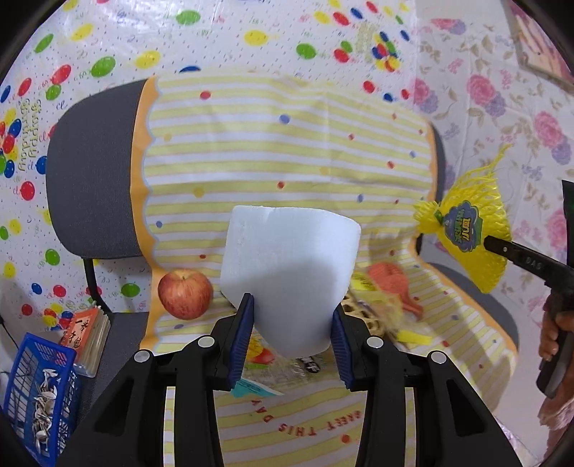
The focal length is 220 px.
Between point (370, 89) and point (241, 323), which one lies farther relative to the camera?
point (370, 89)

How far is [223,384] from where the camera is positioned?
0.063 metres

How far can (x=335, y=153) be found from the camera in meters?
0.323

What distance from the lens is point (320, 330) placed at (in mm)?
105

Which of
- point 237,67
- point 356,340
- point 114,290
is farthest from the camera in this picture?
point 114,290

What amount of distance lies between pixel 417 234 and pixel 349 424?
1.515 feet

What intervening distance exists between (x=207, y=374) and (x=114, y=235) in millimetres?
300

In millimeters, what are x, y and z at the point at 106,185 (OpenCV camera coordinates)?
(-256, -83, 223)

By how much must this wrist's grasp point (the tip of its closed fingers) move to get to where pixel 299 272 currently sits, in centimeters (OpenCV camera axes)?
(0.5, -2.2, -2.9)

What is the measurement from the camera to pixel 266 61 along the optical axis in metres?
0.341

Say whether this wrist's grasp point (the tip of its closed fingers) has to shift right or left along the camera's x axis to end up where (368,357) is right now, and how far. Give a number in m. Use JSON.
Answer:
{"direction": "right", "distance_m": 0.029}

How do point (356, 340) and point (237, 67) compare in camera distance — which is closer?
point (356, 340)

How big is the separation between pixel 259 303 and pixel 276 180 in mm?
215

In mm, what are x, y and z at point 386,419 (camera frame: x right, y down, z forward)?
(26, 46, 41)

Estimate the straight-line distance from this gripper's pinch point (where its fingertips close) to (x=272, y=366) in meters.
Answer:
0.121

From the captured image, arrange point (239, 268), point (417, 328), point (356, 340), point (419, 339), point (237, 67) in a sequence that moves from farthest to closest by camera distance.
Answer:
point (237, 67) > point (417, 328) > point (419, 339) > point (239, 268) > point (356, 340)

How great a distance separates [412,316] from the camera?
0.306 meters

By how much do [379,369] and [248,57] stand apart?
503 mm

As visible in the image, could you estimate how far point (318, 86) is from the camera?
30.4 centimetres

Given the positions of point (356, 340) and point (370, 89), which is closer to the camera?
point (356, 340)

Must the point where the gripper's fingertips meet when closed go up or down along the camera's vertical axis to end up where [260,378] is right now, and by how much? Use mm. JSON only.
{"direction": "down", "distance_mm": 98}

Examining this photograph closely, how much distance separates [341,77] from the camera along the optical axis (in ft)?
1.419

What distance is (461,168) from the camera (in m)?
0.519

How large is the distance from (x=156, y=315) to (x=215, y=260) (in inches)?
5.17

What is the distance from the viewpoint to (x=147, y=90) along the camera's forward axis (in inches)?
8.38

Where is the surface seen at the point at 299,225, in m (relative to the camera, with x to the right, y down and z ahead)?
(0.005, -0.009, 0.106)

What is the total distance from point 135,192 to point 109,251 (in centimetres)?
10.6
